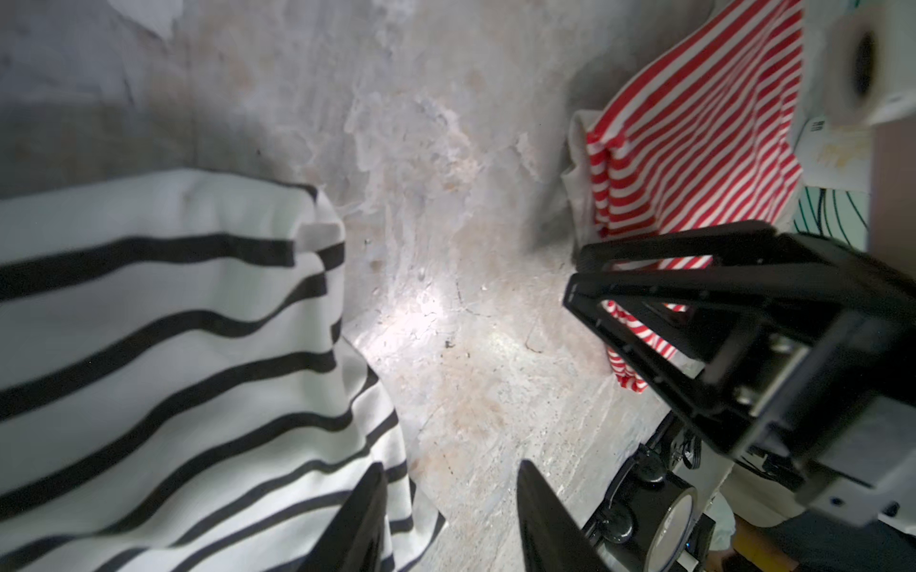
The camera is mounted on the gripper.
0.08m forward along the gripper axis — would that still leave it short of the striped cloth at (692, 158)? Yep.
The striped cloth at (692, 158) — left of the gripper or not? Nope.
